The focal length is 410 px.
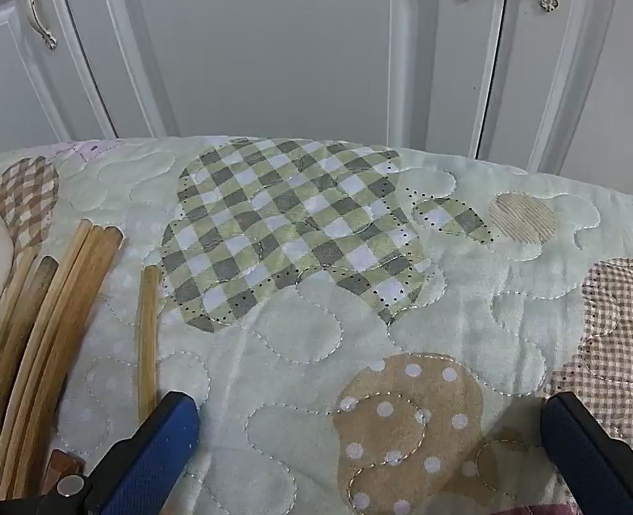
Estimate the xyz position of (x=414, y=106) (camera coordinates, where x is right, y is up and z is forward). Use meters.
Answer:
(0.096, 0.155, 0.384)

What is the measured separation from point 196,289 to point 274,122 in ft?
1.08

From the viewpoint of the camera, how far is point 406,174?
0.16 metres

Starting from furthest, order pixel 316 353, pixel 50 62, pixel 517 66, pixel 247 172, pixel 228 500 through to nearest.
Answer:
pixel 50 62 > pixel 517 66 > pixel 247 172 > pixel 316 353 > pixel 228 500

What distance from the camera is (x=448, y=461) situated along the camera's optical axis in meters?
0.09

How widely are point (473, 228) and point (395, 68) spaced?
0.899ft

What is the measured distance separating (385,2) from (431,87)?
9.9 centimetres

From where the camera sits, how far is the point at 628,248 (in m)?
0.13

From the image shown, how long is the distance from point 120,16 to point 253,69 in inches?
6.42

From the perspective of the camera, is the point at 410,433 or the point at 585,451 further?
the point at 410,433

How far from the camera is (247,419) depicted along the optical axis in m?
0.11

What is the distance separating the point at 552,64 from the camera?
0.31 meters

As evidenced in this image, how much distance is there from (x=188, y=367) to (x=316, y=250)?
5.9cm

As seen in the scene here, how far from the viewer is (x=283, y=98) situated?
0.40 m

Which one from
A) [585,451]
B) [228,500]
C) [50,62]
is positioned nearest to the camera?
[585,451]

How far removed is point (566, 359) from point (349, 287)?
7.4cm

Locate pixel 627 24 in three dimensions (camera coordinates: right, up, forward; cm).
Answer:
(27.6, 22.7, 24.5)

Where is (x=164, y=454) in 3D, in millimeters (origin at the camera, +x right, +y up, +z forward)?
(-39, -48, 88)

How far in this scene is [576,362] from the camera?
104 millimetres

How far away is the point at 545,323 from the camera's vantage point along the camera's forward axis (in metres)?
0.11

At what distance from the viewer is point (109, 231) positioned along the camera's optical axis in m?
0.15

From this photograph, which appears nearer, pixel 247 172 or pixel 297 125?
pixel 247 172
